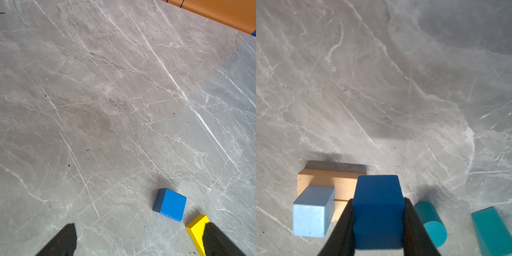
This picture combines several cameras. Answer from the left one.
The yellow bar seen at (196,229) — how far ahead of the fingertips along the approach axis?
80 millimeters
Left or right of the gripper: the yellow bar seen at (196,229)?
right
